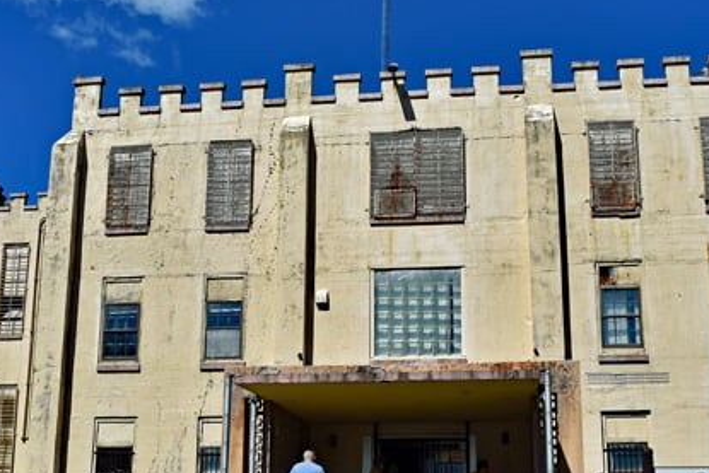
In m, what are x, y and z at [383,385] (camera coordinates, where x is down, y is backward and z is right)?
(2.57, -17.95, 0.50)

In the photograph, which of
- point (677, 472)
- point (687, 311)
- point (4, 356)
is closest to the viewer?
point (677, 472)

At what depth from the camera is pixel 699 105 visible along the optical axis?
22.8m

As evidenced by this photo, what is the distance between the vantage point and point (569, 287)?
21911 mm

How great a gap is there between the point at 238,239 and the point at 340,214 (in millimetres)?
2330

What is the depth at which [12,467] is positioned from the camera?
2518 cm

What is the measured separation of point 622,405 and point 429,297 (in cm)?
453

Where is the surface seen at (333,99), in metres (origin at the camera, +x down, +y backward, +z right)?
(-3.05, -23.65, -0.46)

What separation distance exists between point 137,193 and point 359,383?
8612 millimetres

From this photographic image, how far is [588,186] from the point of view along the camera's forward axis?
73.6 ft

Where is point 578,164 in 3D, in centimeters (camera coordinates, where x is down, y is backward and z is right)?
(-153, -2259, 480)

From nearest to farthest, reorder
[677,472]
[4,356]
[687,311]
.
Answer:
[677,472]
[687,311]
[4,356]

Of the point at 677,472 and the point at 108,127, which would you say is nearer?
the point at 677,472

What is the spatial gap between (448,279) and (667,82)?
255 inches

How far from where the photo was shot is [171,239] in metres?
23.4

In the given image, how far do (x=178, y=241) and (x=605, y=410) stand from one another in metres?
9.90

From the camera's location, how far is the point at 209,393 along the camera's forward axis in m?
22.2

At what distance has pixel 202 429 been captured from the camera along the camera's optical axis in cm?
2211

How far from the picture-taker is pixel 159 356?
74.7 feet

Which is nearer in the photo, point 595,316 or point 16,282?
point 595,316

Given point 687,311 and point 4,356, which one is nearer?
point 687,311

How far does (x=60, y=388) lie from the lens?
74.4 feet

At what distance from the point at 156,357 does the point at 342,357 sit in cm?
415
